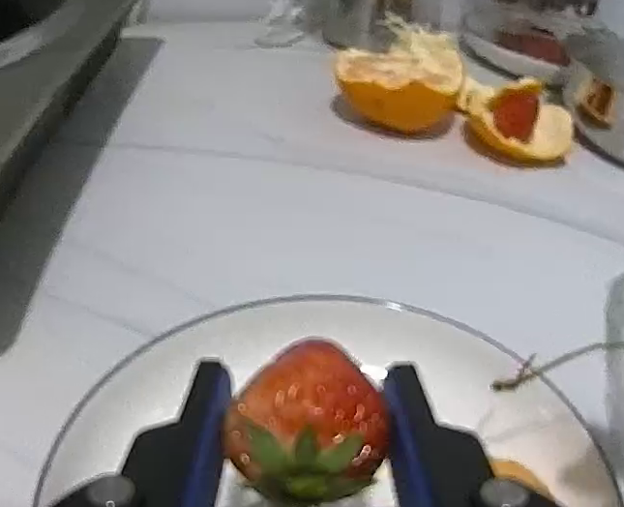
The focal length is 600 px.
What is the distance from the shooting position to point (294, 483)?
0.10 m

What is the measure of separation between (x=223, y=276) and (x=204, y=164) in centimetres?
10.5

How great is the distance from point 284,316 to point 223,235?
3.93 inches

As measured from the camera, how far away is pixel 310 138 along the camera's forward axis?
402 millimetres

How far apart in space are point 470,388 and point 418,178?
0.18 meters

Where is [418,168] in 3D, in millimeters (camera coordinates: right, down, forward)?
(69, -55, 380)

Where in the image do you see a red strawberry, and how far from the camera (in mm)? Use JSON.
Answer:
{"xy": [308, 429], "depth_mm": 97}

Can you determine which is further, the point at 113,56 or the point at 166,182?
the point at 113,56

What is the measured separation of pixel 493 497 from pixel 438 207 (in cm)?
28.1

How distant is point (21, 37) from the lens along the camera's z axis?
0.951 ft

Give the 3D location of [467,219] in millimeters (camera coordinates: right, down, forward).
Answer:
(92, -20, 341)

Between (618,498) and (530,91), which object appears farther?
(530,91)

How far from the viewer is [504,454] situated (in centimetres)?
19.9

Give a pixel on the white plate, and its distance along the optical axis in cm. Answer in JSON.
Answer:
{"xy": [124, 402], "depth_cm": 18.9}

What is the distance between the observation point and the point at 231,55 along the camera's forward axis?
520mm

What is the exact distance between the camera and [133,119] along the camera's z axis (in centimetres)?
40.8

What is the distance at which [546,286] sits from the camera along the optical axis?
296 millimetres

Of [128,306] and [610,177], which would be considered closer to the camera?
[128,306]

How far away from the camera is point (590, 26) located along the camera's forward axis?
1.628 ft
